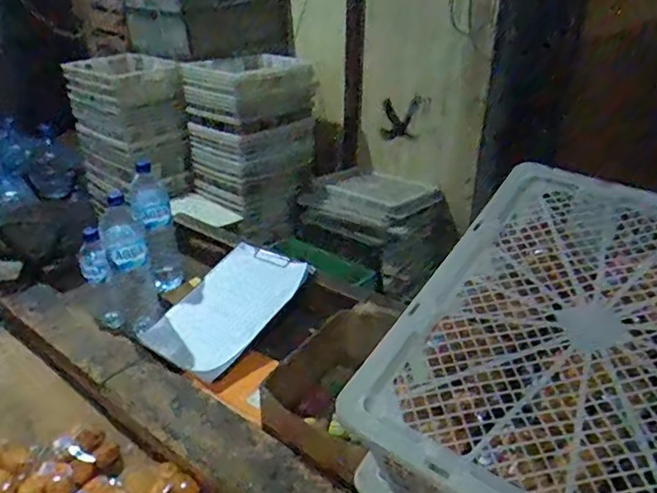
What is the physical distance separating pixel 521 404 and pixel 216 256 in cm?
102.8

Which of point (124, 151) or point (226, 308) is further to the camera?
point (124, 151)

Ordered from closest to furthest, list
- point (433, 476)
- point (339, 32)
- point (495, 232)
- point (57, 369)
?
point (433, 476)
point (495, 232)
point (57, 369)
point (339, 32)

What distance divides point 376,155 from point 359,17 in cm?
70.2

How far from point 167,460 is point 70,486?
0.141 metres

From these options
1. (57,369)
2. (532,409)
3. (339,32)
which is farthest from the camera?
(339,32)

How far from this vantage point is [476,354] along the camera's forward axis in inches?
22.49

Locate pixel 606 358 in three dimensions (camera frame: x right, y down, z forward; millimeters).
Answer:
(283, 114, 546)

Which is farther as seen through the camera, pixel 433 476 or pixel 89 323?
pixel 89 323

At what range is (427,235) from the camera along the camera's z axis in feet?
7.945

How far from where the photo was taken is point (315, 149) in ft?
9.073

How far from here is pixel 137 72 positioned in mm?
2642

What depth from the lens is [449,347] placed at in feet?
1.893

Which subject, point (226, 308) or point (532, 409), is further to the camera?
point (226, 308)

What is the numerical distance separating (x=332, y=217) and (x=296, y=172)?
27.2cm

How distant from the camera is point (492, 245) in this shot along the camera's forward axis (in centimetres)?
68.5

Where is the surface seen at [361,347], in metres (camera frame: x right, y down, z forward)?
(0.062, 0.189, 1.003)

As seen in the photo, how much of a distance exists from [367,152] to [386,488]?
2431 mm

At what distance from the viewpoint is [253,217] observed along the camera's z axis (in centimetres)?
248.2

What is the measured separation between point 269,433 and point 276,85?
1.862 meters

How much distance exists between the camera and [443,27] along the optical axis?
2179 millimetres

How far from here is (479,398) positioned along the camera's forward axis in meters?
0.527

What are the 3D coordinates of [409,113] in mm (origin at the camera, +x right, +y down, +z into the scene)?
(380, -625, 2511)
